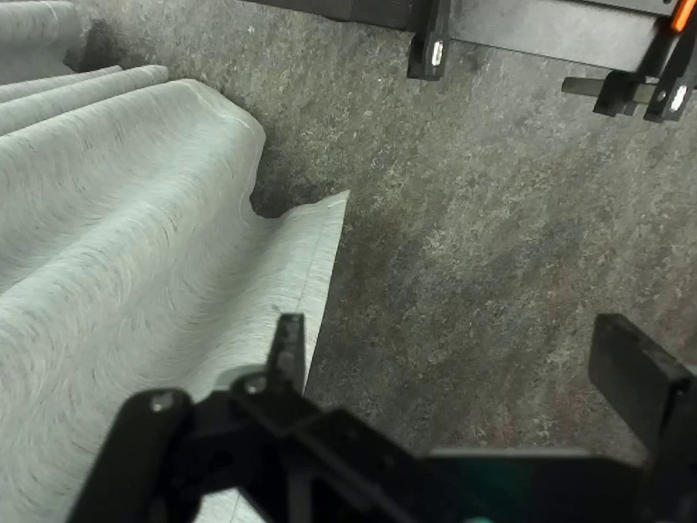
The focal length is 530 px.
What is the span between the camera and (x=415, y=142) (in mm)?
1359

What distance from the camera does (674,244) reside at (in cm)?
143.1

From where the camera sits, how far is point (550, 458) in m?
0.10

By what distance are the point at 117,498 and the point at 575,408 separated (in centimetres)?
177.4

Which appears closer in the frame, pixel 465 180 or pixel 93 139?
pixel 93 139

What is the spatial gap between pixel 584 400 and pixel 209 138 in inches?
52.44

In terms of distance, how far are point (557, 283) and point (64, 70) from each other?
1.39 metres

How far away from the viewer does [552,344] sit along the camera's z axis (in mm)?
1563

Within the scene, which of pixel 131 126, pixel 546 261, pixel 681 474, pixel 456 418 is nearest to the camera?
pixel 681 474

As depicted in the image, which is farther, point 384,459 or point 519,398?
point 519,398

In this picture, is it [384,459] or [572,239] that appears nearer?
[384,459]

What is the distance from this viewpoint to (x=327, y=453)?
8.7 cm

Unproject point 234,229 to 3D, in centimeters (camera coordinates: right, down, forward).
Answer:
(-25.4, -7.0, 118.0)

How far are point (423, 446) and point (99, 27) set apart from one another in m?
1.50

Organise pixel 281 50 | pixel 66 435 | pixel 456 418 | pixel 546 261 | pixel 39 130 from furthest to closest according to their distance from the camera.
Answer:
1. pixel 456 418
2. pixel 546 261
3. pixel 281 50
4. pixel 39 130
5. pixel 66 435

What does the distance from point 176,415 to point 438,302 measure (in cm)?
145.4

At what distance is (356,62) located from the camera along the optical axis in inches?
50.94

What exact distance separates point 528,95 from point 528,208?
28.7cm

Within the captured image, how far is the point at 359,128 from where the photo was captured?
1.35 metres

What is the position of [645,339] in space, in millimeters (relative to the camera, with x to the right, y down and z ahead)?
(74, 20, 135)

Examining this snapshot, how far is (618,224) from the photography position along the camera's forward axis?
141.7cm

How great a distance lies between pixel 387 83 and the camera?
1309 mm

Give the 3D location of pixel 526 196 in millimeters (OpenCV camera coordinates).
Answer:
(467, -171, 1400)
